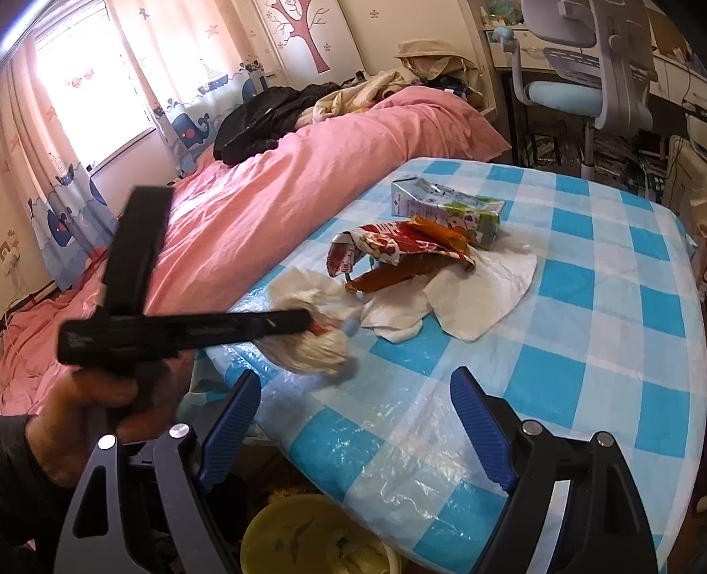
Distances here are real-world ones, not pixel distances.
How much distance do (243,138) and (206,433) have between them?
3.740 feet

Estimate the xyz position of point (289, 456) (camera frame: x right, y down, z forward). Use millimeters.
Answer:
(-49, 127, 179)

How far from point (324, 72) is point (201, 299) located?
5.305 ft

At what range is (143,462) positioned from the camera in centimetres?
5.5

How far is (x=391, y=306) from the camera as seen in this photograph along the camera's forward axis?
247mm

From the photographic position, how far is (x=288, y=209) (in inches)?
15.98

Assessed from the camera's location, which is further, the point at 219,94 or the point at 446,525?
the point at 219,94

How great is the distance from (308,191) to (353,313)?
0.26 metres

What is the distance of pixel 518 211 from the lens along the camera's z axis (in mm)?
304

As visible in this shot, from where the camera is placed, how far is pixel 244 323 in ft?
0.48

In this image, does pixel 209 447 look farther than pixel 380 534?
No

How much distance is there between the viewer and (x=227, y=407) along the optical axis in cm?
8.5

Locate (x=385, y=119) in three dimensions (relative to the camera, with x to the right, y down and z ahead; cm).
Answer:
(7.7, -41.3, 60.3)

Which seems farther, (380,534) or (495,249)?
(495,249)

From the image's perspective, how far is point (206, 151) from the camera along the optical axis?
1.20 m

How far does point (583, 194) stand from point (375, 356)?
37.0cm

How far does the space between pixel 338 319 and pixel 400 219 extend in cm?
18.9

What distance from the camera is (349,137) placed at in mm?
565

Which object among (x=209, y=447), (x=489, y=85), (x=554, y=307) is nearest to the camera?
(x=209, y=447)

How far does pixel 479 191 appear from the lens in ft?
1.19

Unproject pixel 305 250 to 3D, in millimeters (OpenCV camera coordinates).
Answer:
(-65, -50, 375)

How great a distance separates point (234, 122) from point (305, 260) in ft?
3.70

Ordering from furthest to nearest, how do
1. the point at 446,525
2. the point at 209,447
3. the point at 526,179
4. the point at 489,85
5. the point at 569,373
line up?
1. the point at 489,85
2. the point at 526,179
3. the point at 569,373
4. the point at 446,525
5. the point at 209,447
